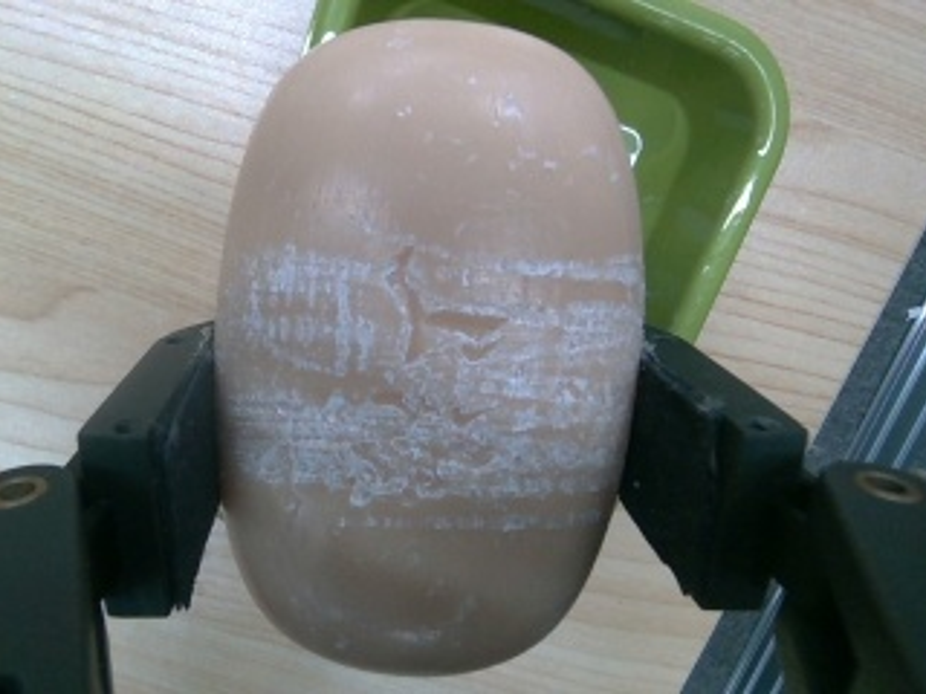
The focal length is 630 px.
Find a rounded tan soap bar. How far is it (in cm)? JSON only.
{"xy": [432, 296], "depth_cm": 7.1}
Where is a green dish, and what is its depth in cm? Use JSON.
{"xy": [684, 67], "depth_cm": 12.2}
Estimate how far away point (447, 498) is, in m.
0.076
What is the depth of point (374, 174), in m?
0.071
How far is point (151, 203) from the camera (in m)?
0.148
